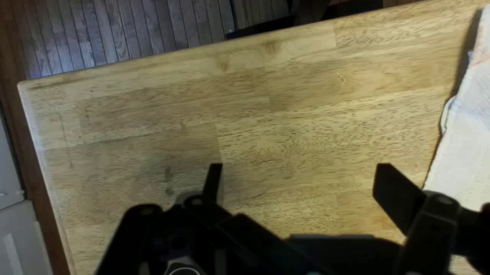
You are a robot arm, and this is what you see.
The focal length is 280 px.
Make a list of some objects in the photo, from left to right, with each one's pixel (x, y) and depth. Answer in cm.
1. white cabinet: [23, 251]; 139.3 cm
2. white cloth: [459, 169]; 37.2 cm

